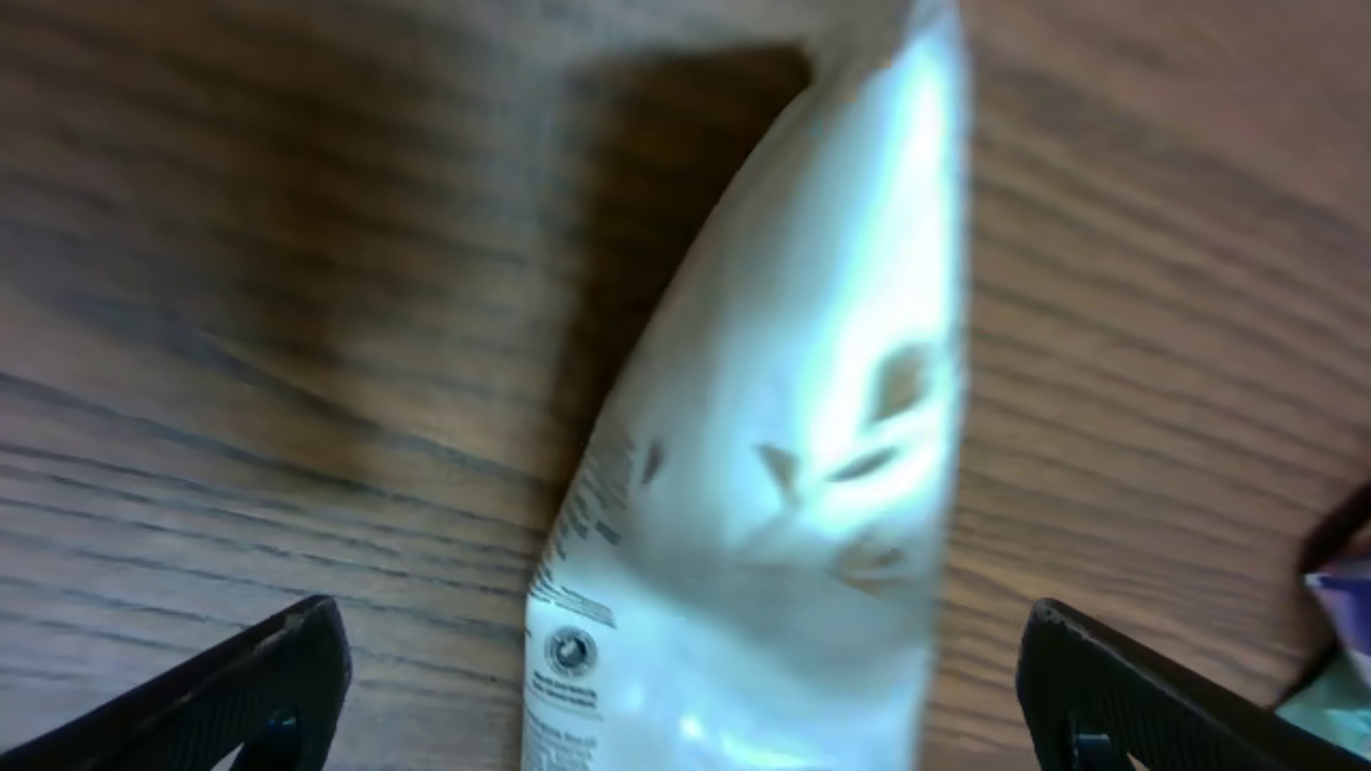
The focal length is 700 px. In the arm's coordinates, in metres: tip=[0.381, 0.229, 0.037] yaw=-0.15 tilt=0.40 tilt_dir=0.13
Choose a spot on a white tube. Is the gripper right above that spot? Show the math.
White tube: at (763, 515)
Where the gripper would land: (653, 597)
Error right in the image ≈ 0.014 m
Error up in the image ≈ 0.015 m
Image right, in the arm's axes = (cos(yaw), sin(yaw)) = (cos(-0.15), sin(-0.15)) = (0.989, -0.149)
Image up, in the arm's axes = (-sin(yaw), cos(yaw)) = (0.149, 0.989)
Move = error right × image right + error up × image up = 0.014 × (0.989, -0.149) + 0.015 × (0.149, 0.989) = (0.016, 0.013) m
Target = tip + move = (0.381, 0.229) + (0.016, 0.013) = (0.397, 0.242) m
Distance to move = √(0.016² + 0.013²) = 0.021 m
Lined up (within 0.02 m)? 0.021 ≥ 0.02, so no
